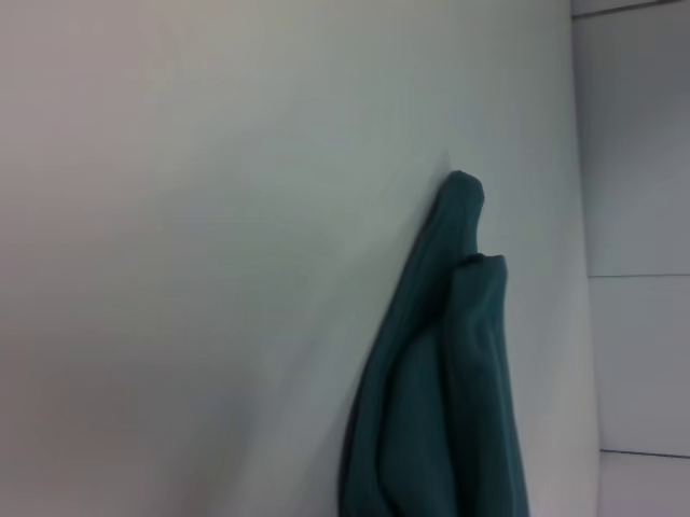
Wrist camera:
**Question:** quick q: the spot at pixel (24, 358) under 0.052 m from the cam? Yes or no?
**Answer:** No.

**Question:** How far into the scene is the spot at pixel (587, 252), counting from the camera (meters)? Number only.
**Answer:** 1.026

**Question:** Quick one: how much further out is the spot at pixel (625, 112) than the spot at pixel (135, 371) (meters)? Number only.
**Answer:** 0.790

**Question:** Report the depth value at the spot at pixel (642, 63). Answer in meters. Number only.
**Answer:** 0.869

